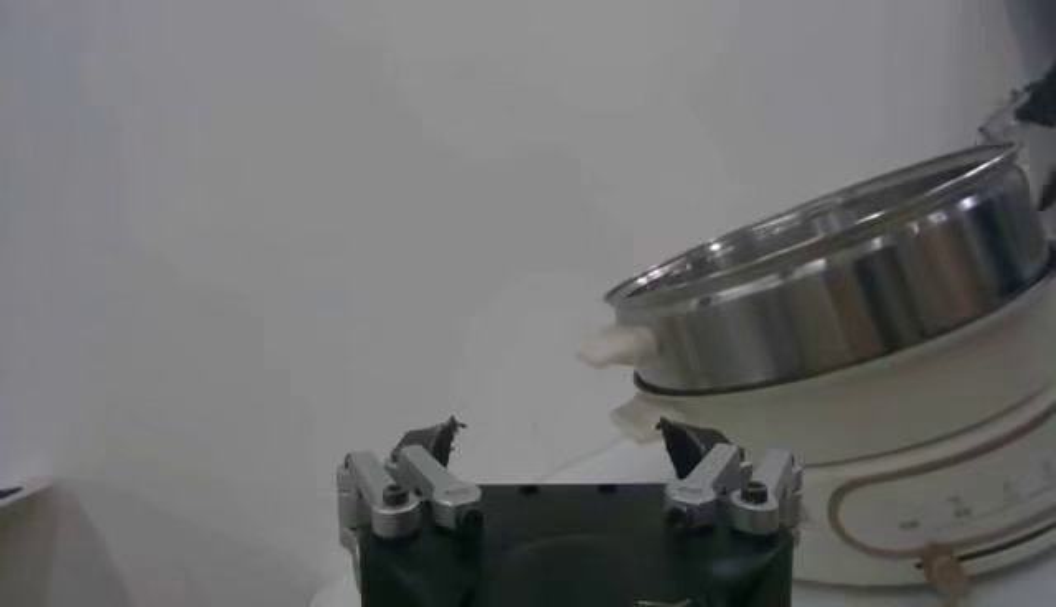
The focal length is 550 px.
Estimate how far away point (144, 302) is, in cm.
60.2
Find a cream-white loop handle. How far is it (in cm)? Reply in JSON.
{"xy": [621, 343], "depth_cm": 37.3}
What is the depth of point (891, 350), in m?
0.284
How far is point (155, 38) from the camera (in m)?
0.590
